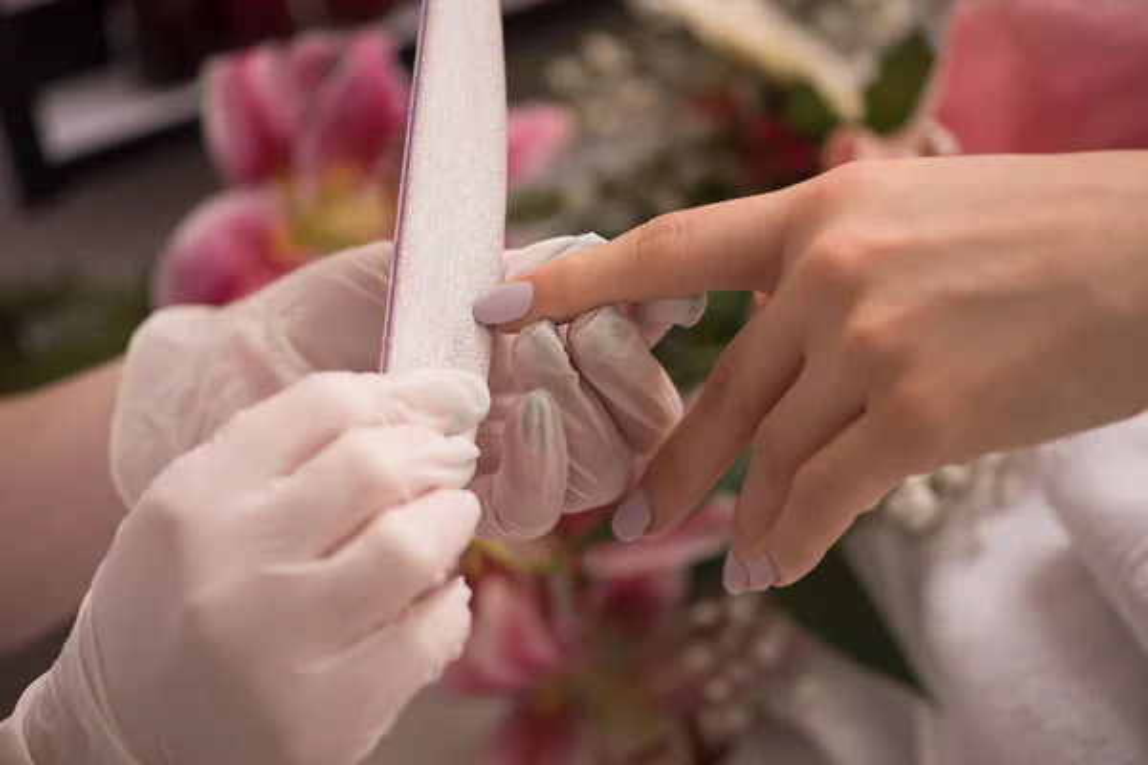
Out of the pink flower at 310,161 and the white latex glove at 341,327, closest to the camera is the white latex glove.
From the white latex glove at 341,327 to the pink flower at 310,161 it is 5.4 inches.
